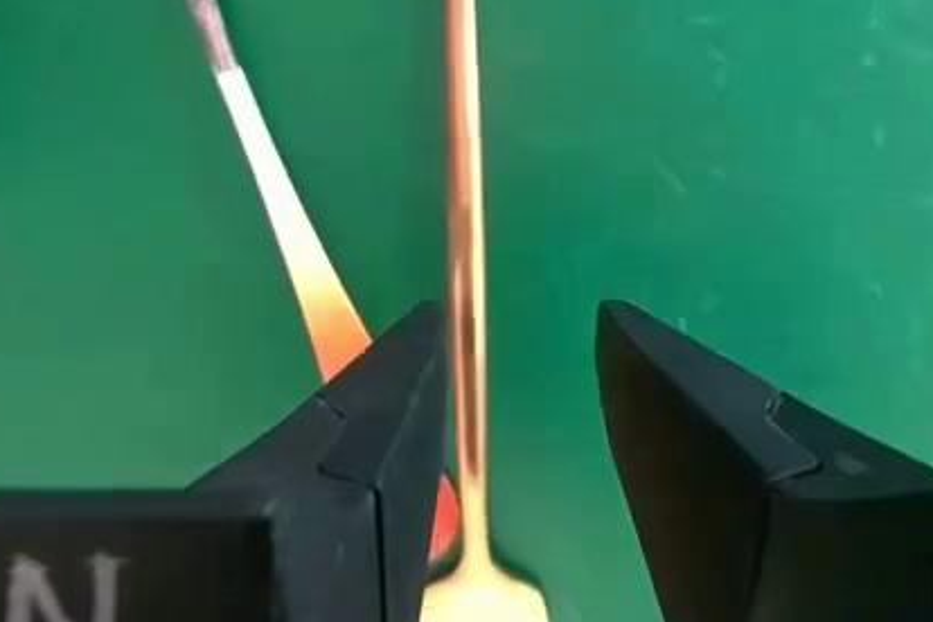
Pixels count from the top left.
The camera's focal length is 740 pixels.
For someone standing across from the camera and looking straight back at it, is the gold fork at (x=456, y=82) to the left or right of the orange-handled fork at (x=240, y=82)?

left

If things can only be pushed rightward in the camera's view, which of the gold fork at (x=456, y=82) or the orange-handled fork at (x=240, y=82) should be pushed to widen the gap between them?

the gold fork

